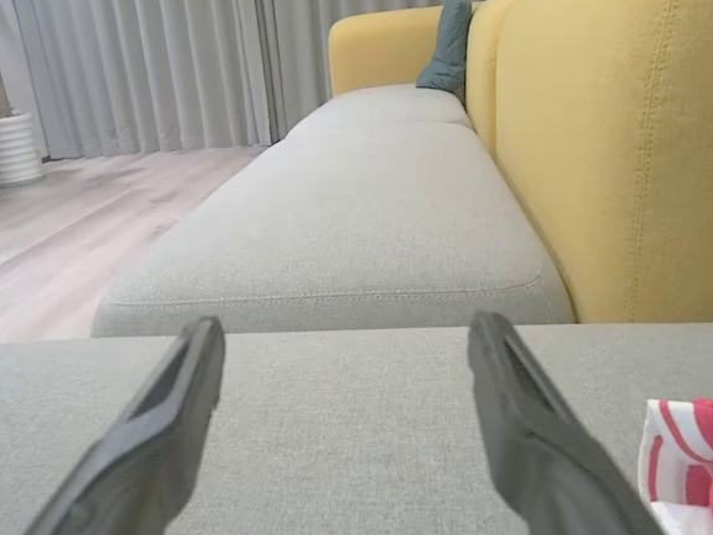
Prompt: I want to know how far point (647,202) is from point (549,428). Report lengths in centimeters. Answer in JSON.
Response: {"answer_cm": 52.7}

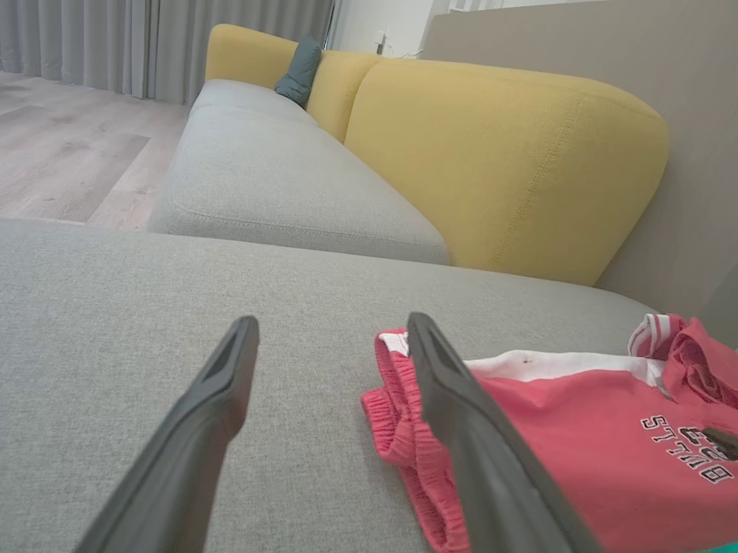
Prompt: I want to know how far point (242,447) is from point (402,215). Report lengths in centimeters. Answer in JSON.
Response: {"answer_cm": 64.3}

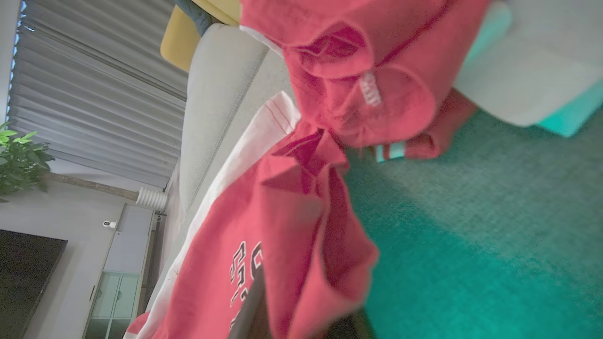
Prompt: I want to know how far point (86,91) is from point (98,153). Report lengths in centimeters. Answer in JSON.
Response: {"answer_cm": 89.1}

